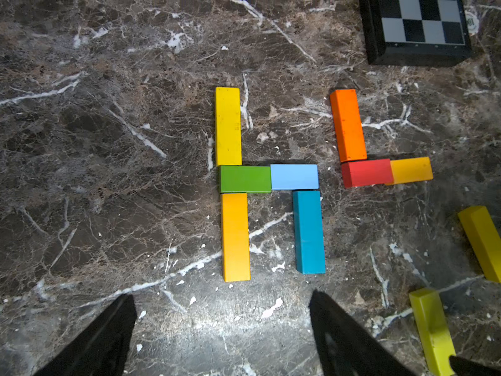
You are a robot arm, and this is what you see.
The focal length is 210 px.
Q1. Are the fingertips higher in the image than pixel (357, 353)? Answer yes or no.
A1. Yes.

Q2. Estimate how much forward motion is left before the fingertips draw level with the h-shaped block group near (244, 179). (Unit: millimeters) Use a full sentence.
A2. Counting only the direction the gripper points, the h-shaped block group near (244, 179) is ahead of the jaw tips by 159 millimeters.

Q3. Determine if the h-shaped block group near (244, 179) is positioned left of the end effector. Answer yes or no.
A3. no

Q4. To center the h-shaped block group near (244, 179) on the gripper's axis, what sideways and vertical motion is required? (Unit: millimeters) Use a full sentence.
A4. The alignment correction needed for the h-shaped block group near (244, 179) in the tool frame is 30 millimeters to the right and 20 millimeters down.

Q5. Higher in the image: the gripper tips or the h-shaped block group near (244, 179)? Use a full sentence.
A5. The h-shaped block group near (244, 179) is higher in the image.

